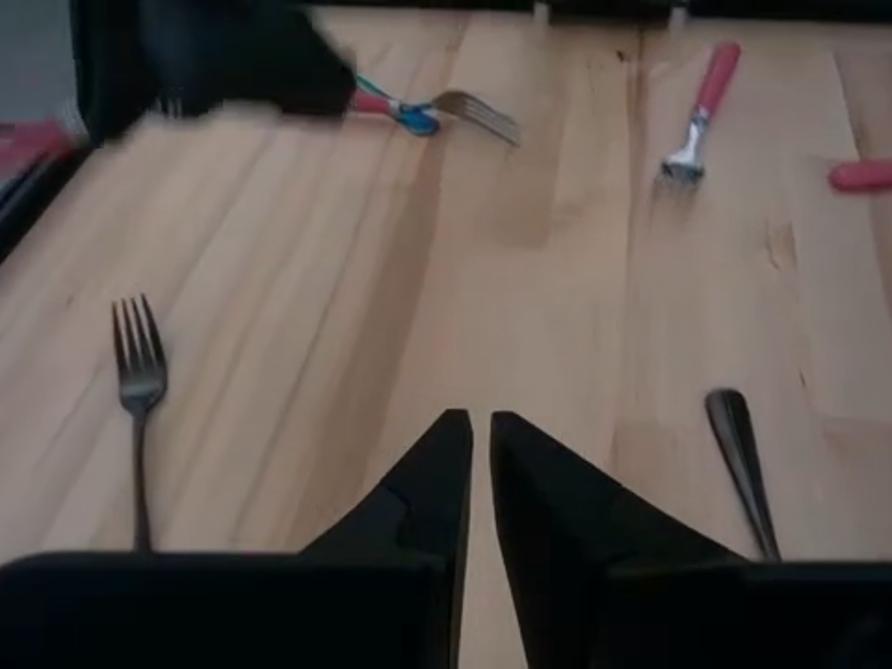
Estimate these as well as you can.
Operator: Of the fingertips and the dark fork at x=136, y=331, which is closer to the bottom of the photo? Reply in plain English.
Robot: The fingertips are nearer the bottom of the photo than the dark fork at x=136, y=331.
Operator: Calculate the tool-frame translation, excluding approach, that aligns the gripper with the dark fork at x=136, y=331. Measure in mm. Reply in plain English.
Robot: Aligning the claw with the dark fork at x=136, y=331 in gripper coordinates takes 181 mm left and 56 mm down.
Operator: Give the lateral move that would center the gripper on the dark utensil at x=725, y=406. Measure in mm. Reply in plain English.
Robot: To line the gripper up with the dark utensil at x=725, y=406, it needs to move 128 mm right.
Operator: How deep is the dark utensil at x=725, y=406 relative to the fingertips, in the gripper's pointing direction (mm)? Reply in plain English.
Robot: Counting only the direction the gripper points, the dark utensil at x=725, y=406 is ahead of the jaw tips by 163 mm.
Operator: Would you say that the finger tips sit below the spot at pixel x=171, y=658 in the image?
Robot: No.
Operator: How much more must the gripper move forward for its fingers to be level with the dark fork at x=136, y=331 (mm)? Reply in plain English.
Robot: Moving straight along its axis, the tool tip reaches the level of the dark fork at x=136, y=331 after 224 mm.
